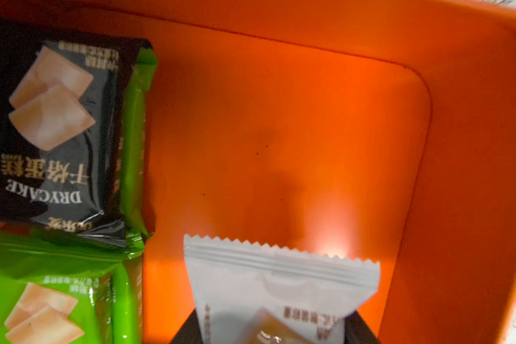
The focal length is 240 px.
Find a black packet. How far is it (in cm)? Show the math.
Location: (60, 73)
Edge pixels: (45, 227), (70, 29)
Apparent size = sqrt((70 - 45)^2 + (227 - 29)^2) = 200 px
Actual size ≈ 6.7 cm
Depth = focal length * actual size / apparent size = 240 * 6.7 / 200 = 8.0 cm
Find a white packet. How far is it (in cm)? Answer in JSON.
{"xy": [276, 298], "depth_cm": 6.9}
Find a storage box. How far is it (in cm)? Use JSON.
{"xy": [360, 108], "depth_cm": 11.4}
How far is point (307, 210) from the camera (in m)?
0.121
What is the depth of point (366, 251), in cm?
12.5
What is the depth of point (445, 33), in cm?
7.1
